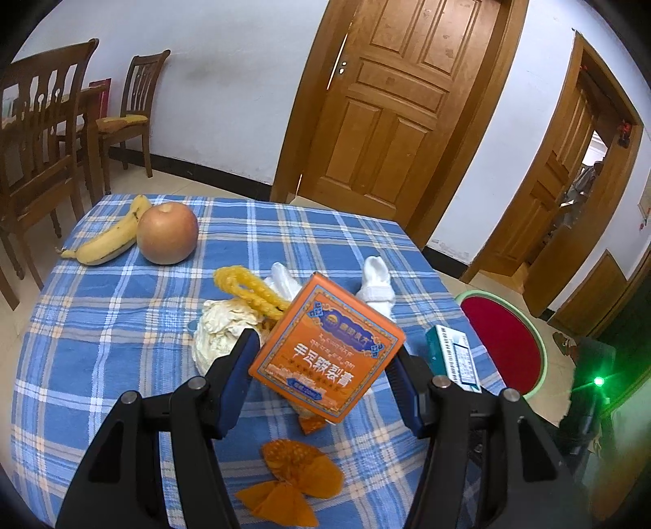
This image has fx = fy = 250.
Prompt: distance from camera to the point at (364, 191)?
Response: Its depth is about 1561 mm.

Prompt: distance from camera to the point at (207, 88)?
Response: Its depth is about 1080 mm.

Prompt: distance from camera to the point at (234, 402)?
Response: Its depth is about 76 mm.

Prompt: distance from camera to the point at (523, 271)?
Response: Its depth is about 2064 mm.

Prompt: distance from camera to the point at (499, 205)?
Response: Its depth is about 1155 mm.

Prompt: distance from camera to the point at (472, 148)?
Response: Its depth is about 1020 mm.

